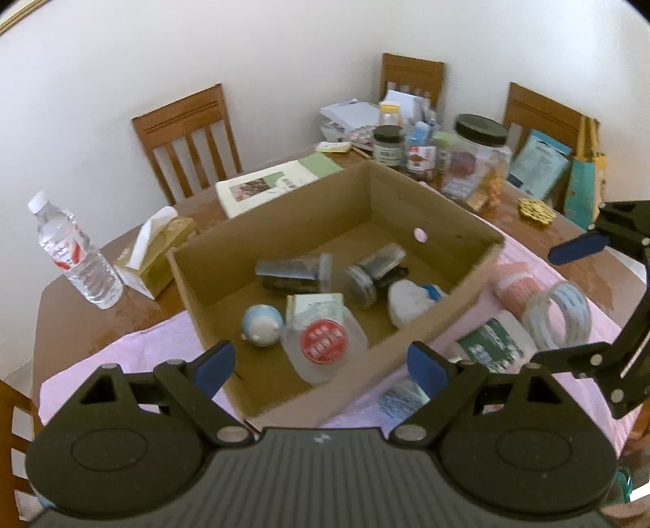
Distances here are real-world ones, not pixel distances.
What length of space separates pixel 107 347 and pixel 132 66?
104.3 centimetres

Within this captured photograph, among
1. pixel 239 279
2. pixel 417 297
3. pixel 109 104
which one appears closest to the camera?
pixel 417 297

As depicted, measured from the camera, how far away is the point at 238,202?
1.706ft

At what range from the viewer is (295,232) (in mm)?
396

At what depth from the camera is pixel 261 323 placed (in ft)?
1.009

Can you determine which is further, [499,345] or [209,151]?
[209,151]

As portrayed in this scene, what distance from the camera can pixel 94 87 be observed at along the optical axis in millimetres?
715

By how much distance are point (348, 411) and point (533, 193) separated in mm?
948

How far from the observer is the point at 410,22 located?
1.003 meters

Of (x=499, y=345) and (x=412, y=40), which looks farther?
(x=412, y=40)

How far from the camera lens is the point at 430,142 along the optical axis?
49.2cm

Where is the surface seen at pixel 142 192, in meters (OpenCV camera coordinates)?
(-0.759, -0.346, 1.090)

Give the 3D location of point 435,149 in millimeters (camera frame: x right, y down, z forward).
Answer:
(209, -230, 497)

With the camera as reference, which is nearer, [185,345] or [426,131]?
[185,345]

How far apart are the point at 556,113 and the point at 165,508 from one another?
3.970 feet

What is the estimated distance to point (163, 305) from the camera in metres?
0.402

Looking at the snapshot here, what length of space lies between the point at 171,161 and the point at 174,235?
845 mm

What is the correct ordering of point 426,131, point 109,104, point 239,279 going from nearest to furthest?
point 239,279 < point 426,131 < point 109,104

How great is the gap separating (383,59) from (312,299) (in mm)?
1466

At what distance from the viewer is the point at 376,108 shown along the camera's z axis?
1211 mm

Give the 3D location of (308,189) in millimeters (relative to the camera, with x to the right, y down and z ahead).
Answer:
(-16, -105, 367)

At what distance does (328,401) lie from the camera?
226mm

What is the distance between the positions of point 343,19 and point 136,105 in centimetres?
100.2
